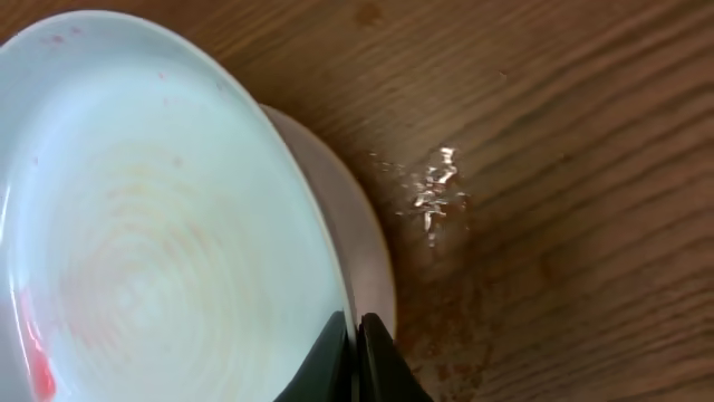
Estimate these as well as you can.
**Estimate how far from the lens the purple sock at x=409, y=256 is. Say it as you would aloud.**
not in this picture

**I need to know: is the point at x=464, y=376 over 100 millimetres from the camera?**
yes

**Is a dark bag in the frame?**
no

